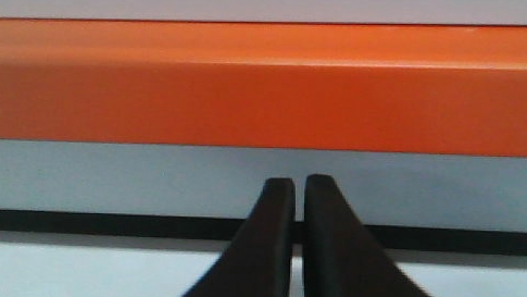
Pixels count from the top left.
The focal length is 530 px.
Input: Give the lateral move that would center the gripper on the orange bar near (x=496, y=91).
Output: right: 4.3 centimeters
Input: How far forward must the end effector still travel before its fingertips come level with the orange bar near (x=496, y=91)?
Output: 1.0 centimeters
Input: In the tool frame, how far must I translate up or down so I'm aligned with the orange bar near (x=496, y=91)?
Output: up: 2.6 centimeters
